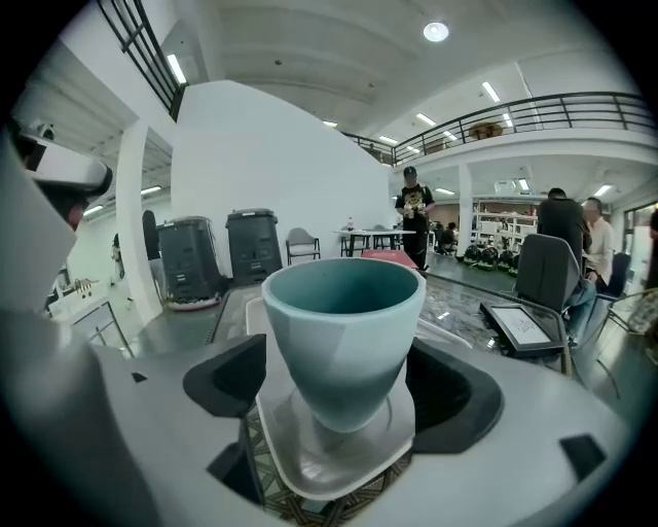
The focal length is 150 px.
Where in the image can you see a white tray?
(307,464)

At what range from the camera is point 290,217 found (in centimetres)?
232.7

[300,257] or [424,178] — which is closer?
[300,257]

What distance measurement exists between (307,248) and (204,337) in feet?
6.14

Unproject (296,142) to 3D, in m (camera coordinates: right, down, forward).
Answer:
(-0.537, -1.915, 2.089)

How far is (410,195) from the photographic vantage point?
183.4cm

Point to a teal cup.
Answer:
[342, 330]

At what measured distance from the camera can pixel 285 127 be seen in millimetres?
1954

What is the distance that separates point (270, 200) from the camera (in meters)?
2.16

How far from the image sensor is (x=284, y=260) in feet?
7.83

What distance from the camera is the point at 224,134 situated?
164.8 centimetres

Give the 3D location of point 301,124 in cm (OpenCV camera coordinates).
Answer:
(-47.0, -228.1, 203.4)

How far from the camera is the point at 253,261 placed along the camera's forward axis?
1.61 m

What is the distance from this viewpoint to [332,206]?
101.40 inches

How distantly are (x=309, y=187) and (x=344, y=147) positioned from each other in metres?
1.06

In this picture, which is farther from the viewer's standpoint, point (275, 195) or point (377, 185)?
point (377, 185)

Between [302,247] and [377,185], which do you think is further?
[377,185]

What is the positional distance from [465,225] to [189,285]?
4892 mm

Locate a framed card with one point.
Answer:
(522,327)

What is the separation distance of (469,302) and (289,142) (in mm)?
2825
